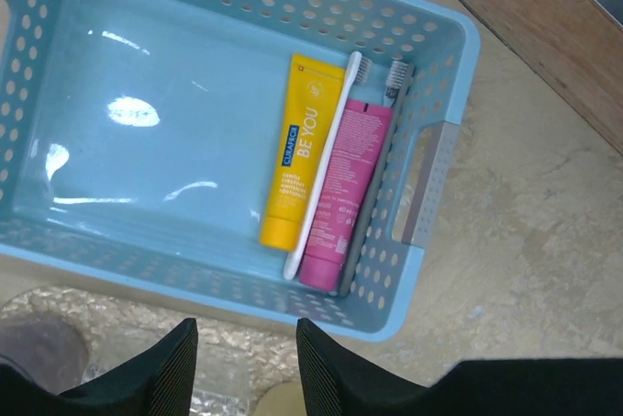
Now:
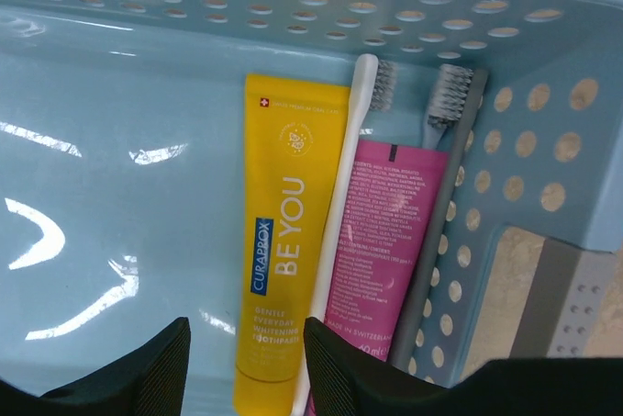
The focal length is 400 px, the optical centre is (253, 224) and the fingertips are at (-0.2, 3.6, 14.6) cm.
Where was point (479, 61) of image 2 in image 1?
[410, 61]
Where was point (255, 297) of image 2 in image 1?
[284, 168]
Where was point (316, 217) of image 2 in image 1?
[322, 129]
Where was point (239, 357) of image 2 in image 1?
[269, 206]
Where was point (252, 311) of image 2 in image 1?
[281, 176]
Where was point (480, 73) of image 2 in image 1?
[410, 66]
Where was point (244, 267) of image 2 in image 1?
[279, 151]
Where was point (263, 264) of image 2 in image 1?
[291, 149]
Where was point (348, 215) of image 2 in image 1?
[339, 136]
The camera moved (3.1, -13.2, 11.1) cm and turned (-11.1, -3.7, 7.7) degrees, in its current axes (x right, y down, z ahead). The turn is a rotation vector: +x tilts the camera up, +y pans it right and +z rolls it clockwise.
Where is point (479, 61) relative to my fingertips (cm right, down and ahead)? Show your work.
Same point in image 1: (410, 61)
Lens distortion: small
Corrected for the turn = (410, 61) rotated by (11.1, 3.7, -7.7) degrees = (428, -70)
Disparity in y = -70 − 61 = -131 px
Pixels from centre = -70 − 224 = -294 px
Depth = (focal length × move down − pixels from centre × move ahead) / disparity = (400 × (-13.2) − (-294) × 11.1) / (-131) = (-5280 − (-3263.4)) / (-131) = -2016.6 / (-131) = 15.4 cm
Right of the camera = (x − centre x) × depth / focal length = (479 − 253) × 15.4 / 400 = 8.7 cm
Down from the camera = (y − centre y) × depth / focal length = (61 − 224) × 15.4 / 400 = -6.3 cm
From the fingertips = (right, down, depth) − fingertips = (8.7, -6.3, 15.4) − (-0.2, 3.6, 14.6) = (8.9, -9.9, 0.8) cm
Is that point where the fingertips would close? no
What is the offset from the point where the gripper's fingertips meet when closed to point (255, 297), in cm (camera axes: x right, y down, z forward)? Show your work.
Same point in image 1: (284, 168)
Lens distortion: small
Corrected for the turn = (284, 168) rotated by (11.1, 3.7, -7.7) degrees = (299, 80)
Disparity in y = 80 − 297 = -217 px
Pixels from centre = 80 − 224 = -144 px
Depth = (focal length × move down − pixels from centre × move ahead) / disparity = (400 × (-13.2) − (-144) × 11.1) / (-217) = (-5280 − (-1598.4)) / (-217) = -3681.6 / (-217) = 17.0 cm
Right of the camera = (x − centre x) × depth / focal length = (255 − 253) × 17.0 / 400 = 0.1 cm
Down from the camera = (y − centre y) × depth / focal length = (297 − 224) × 17.0 / 400 = 3.1 cm
From the fingertips = (right, down, depth) − fingertips = (0.1, 3.1, 17.0) − (-0.2, 3.6, 14.6) = (0.3, -0.5, 2.4) cm
Is that point where the fingertips would close? no
